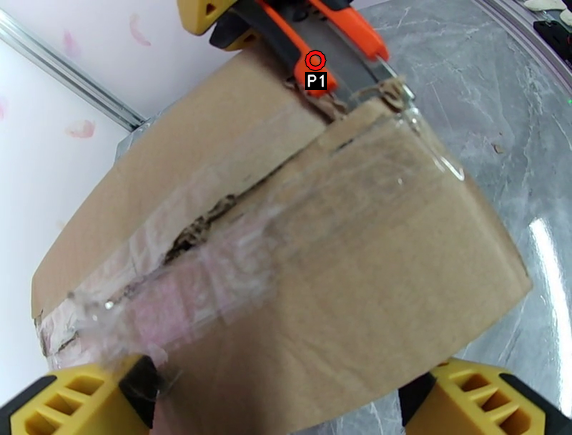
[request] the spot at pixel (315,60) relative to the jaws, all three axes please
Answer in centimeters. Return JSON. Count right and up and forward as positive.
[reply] {"right_cm": 0.8, "up_cm": 9.1, "forward_cm": 3.5}
